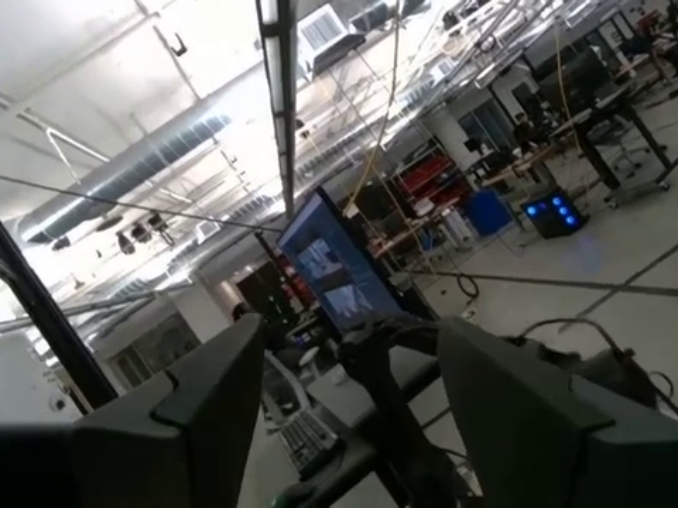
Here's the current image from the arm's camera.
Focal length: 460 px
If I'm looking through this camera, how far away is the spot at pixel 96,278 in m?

about 4.71 m

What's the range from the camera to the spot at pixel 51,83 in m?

about 2.78 m

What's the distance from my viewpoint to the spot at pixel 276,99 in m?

about 3.08 m

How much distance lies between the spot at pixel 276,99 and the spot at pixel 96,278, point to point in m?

about 2.99 m

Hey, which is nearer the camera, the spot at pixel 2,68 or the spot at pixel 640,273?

the spot at pixel 2,68

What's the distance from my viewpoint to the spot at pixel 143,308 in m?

about 5.10 m

